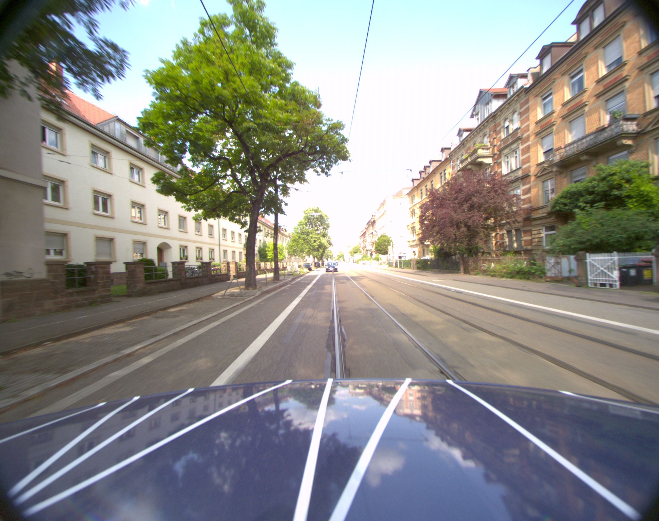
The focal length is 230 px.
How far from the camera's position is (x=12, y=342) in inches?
202

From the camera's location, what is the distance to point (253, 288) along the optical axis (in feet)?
42.7

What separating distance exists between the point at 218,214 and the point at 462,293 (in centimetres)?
1495

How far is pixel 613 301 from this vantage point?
7652 mm

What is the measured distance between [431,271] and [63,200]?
2934 cm

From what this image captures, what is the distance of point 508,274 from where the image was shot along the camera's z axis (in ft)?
48.2

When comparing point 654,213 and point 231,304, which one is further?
point 654,213

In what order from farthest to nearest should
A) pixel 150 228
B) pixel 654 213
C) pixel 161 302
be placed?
pixel 150 228, pixel 654 213, pixel 161 302

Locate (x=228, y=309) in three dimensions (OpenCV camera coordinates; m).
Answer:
(-3.92, 1.79, 8.84)

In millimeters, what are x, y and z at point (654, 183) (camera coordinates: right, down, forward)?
(16318, -4002, 11662)

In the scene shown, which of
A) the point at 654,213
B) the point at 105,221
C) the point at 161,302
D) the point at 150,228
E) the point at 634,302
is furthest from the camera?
the point at 150,228

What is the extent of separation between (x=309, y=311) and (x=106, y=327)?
5.60 m

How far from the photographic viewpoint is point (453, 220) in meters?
18.3

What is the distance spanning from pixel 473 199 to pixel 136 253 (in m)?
25.9

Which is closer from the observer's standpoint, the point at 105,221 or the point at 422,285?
the point at 422,285

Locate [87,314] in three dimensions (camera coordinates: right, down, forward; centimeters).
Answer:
(-822, 174, 780)

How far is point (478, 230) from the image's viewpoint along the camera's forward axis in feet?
55.5

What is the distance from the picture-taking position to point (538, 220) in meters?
19.1

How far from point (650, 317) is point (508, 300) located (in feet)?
10.2

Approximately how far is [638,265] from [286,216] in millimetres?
17441

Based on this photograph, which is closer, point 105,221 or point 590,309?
point 590,309

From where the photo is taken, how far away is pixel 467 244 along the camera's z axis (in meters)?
18.2

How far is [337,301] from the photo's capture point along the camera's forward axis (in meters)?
9.56
